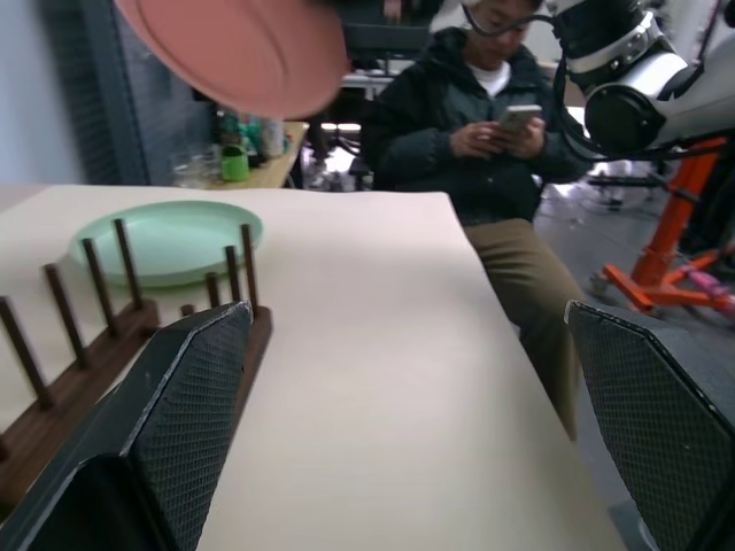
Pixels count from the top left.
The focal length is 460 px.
Question: Depth reading at the spot at [663, 529] in centimetres? Return JSON.
Answer: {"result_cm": 7.0}

Question: Distance from camera to the seated person located at [494, 127]: does it exceed 70 cm? Return JSON.
Answer: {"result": true}

Question: Range to the spot at [370, 318] in centimetres? Return JSON.
Answer: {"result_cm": 40.1}

Question: If you measured straight from the spot at [53, 435] to the seated person located at [494, 127] with a ruler, what would you get in centimetres? Return JSON.
Answer: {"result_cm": 102.1}

Question: So which is further, the spot at [4, 476] or the spot at [411, 83]? Return JSON.
Answer: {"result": "spot at [411, 83]"}

Question: What's the depth of the spot at [539, 173] in this frame in centimetres? Return JSON.
Answer: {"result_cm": 112.9}

